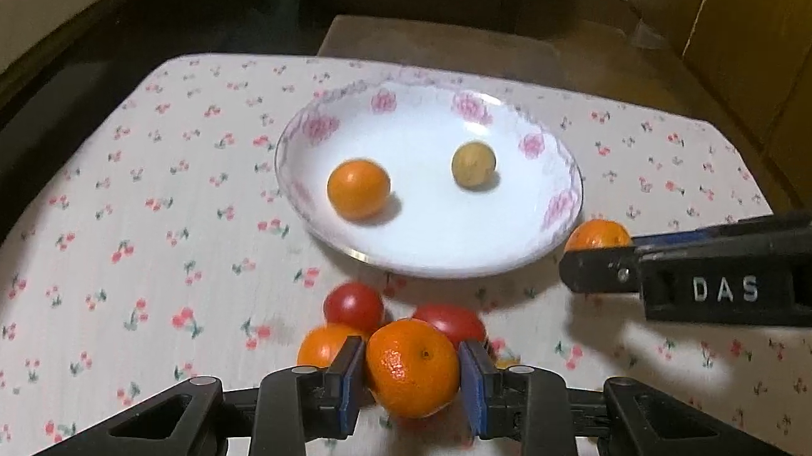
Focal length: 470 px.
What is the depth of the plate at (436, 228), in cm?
27.3
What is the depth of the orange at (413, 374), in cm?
14.9
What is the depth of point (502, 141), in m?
0.326
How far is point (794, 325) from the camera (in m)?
0.086
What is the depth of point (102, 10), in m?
0.329
